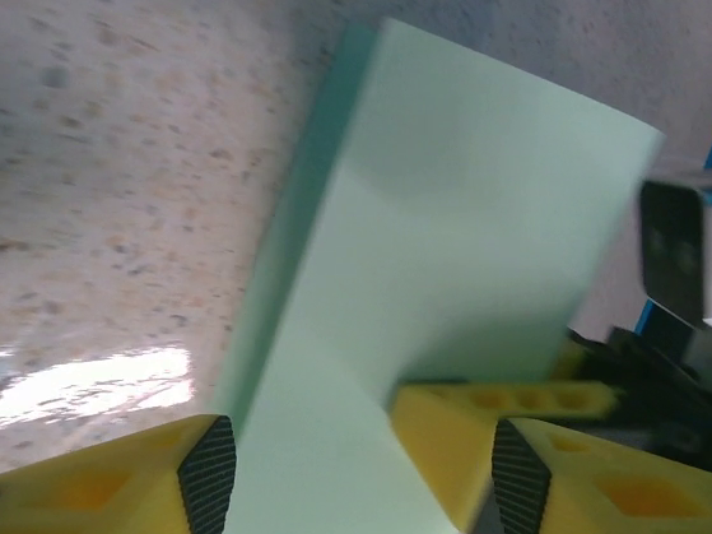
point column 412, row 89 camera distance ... 12.8cm
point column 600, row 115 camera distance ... 14.2cm
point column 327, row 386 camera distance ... 15.4cm
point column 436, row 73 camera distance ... 12.7cm
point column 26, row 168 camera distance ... 10.8cm
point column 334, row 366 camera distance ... 15.1cm
